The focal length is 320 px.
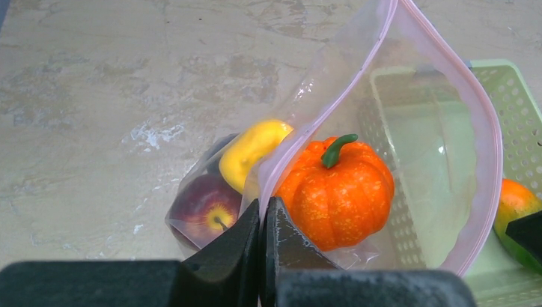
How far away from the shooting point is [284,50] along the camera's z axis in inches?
19.27

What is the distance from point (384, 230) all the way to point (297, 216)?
0.801 ft

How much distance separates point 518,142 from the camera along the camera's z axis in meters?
0.406

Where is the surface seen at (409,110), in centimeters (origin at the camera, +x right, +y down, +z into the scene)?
(20.5, -6.4, 46.3)

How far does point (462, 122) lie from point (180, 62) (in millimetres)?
420

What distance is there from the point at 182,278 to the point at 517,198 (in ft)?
1.481

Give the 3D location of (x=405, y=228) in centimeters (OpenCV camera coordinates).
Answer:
(14.6, 8.1, 34.3)

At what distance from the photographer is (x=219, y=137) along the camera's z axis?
0.429 m

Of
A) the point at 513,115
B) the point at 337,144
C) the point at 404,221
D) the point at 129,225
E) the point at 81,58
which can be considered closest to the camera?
the point at 337,144

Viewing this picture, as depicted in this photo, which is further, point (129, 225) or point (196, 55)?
point (196, 55)

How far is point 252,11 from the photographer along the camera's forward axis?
0.513m

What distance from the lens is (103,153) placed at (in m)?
0.410

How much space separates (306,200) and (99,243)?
29.2 centimetres

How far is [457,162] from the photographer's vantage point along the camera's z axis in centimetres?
43.3

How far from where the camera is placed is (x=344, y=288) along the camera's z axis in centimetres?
3.2

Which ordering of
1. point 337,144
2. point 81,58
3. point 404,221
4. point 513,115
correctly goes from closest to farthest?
1. point 337,144
2. point 404,221
3. point 513,115
4. point 81,58

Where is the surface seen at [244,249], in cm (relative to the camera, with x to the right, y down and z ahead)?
(-0.7, 2.6, 8.7)

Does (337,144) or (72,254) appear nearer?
(337,144)

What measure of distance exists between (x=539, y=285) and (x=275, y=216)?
43.1 centimetres

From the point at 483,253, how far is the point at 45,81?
0.617m

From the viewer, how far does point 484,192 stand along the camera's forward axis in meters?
0.154

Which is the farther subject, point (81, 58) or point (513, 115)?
point (81, 58)

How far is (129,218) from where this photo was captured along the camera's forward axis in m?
0.384
